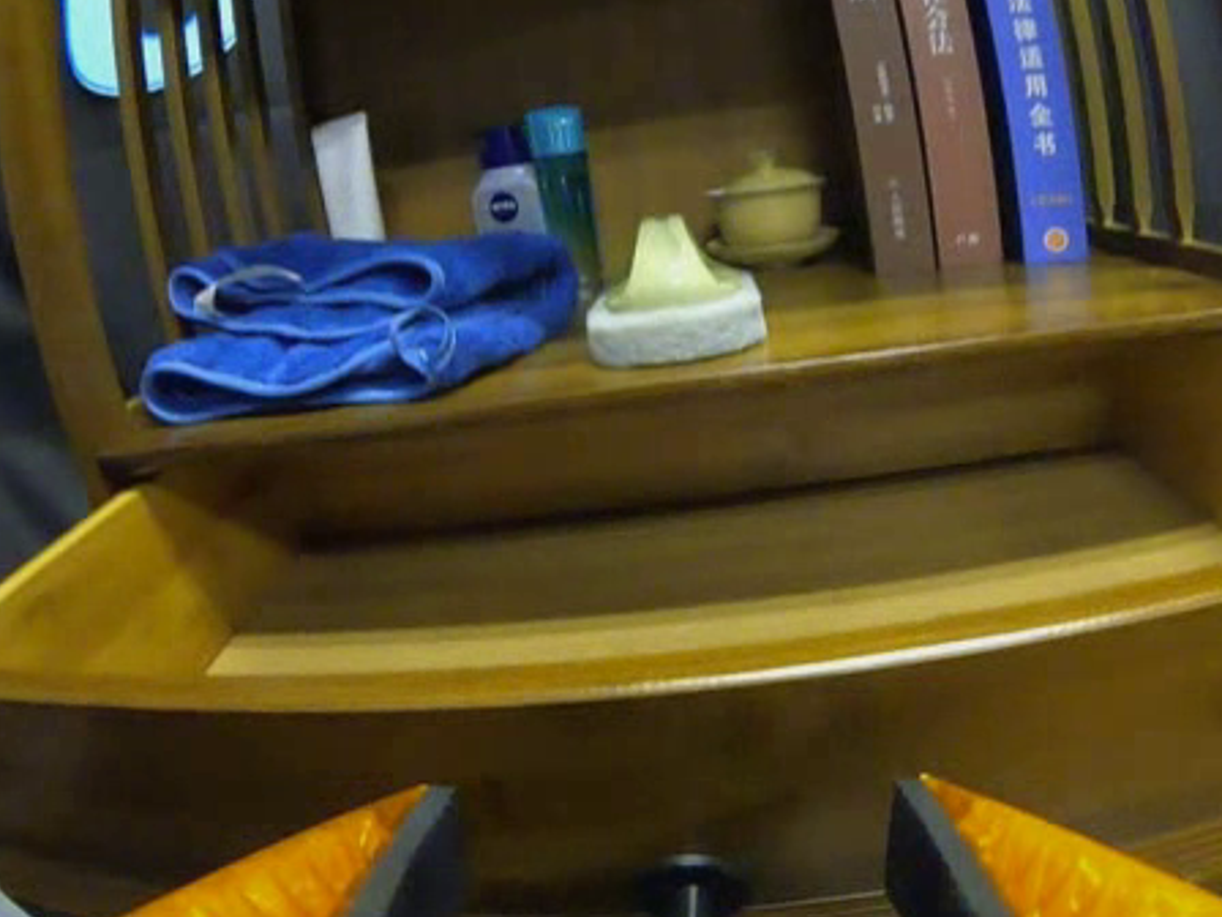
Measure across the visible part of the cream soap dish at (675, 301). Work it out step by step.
Actual size ≈ 6.1 cm
Edges: (609, 292), (759, 292)
Size in pixels = 759 − 609 = 150 px
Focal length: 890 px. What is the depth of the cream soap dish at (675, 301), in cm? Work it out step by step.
Depth = focal length × actual size / size in pixels = 890 × 6.1 / 150 = 36.2 cm
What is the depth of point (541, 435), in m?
0.457
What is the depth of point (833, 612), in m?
0.362
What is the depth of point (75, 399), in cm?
33.5
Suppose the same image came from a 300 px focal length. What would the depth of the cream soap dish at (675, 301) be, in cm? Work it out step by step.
Depth = focal length × actual size / size in pixels = 300 × 6.1 / 150 = 12.2 cm
